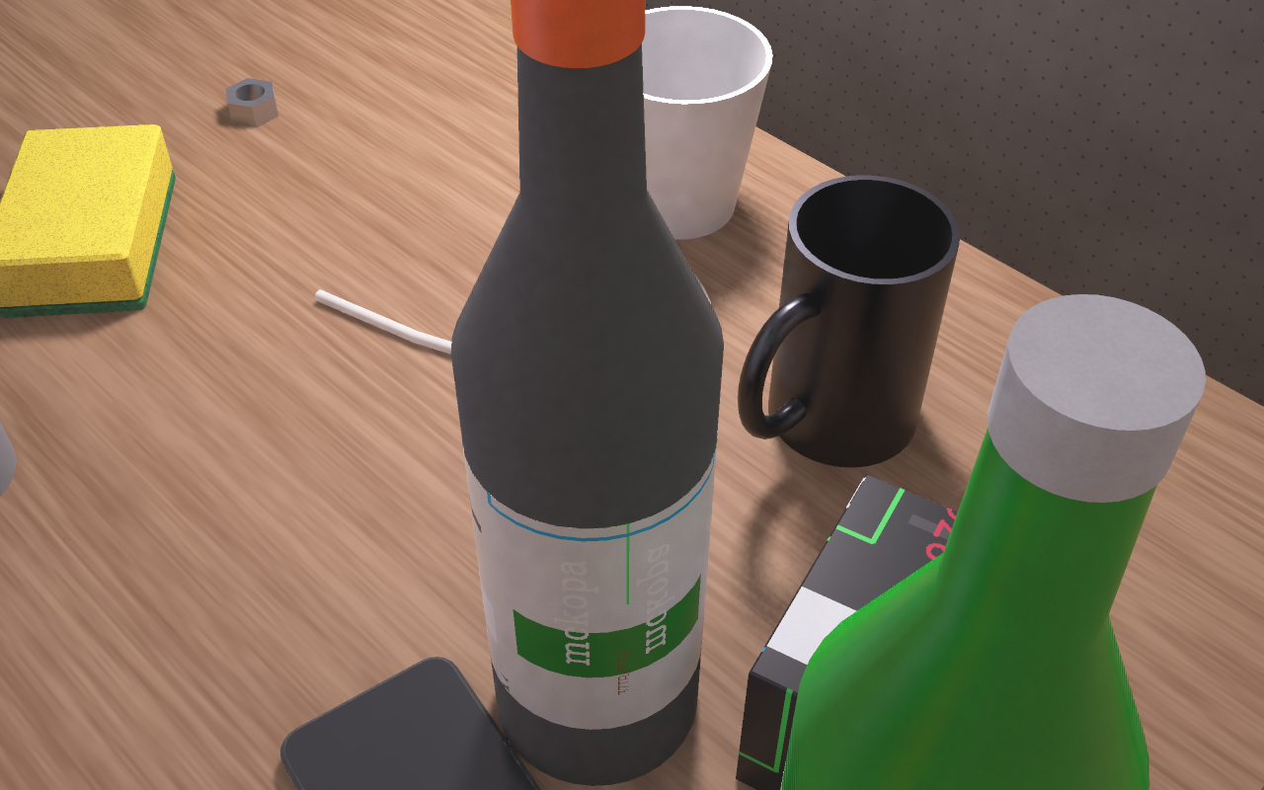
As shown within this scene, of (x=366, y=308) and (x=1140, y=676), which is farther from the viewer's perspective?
(x=366, y=308)

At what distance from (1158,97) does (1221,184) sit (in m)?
0.052

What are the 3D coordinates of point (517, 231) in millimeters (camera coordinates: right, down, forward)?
(-29, -41, 340)

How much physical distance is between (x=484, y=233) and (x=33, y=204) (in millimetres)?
218

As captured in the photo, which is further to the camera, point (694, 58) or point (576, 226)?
point (694, 58)

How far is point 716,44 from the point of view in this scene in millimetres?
684

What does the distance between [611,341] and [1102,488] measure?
0.155 m

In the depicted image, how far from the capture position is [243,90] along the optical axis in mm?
768

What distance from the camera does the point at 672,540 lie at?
39.8 cm

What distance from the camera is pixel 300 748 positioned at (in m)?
0.489

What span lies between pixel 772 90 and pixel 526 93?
570 millimetres

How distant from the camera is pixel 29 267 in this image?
632 millimetres

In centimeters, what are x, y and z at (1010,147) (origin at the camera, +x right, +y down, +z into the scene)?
(20.8, -13.6, 74.4)

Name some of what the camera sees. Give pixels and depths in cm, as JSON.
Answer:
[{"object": "mug", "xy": [851, 322], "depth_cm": 53.0}, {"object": "nut", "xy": [252, 102], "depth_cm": 75.5}]

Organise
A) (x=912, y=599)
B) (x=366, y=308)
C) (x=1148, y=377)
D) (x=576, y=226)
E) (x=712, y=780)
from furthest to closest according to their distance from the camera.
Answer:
(x=366, y=308) > (x=712, y=780) > (x=576, y=226) > (x=912, y=599) > (x=1148, y=377)

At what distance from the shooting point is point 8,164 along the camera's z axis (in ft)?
2.419

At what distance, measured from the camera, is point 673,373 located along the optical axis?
35.5 centimetres

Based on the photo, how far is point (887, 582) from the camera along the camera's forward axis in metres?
0.461
